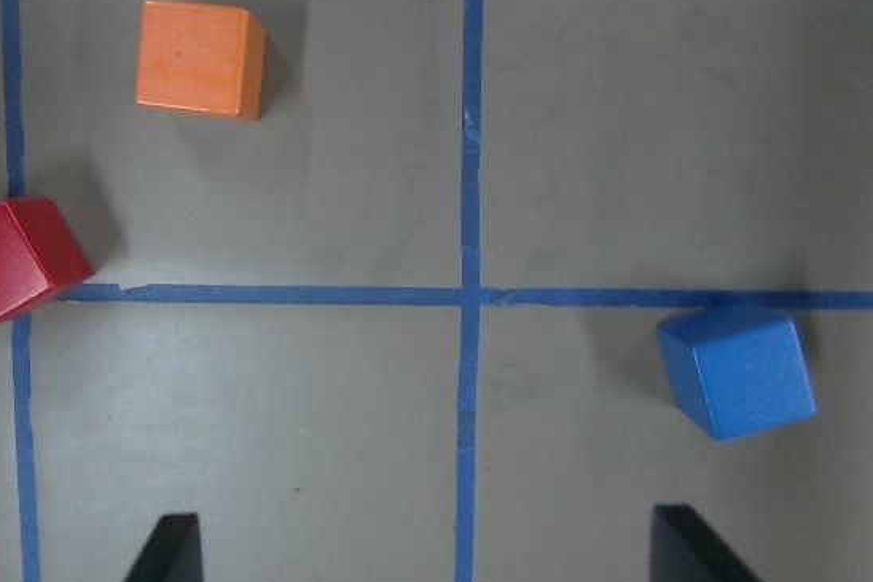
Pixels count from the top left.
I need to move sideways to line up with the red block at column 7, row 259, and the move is 0.183 m left.
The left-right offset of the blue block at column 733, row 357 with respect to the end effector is 0.158 m right.
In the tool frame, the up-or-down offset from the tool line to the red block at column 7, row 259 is 0.036 m up.
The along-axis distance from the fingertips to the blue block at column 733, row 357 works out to 0.184 m.
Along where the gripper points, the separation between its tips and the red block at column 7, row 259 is 0.196 m.
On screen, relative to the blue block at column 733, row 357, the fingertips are lower.
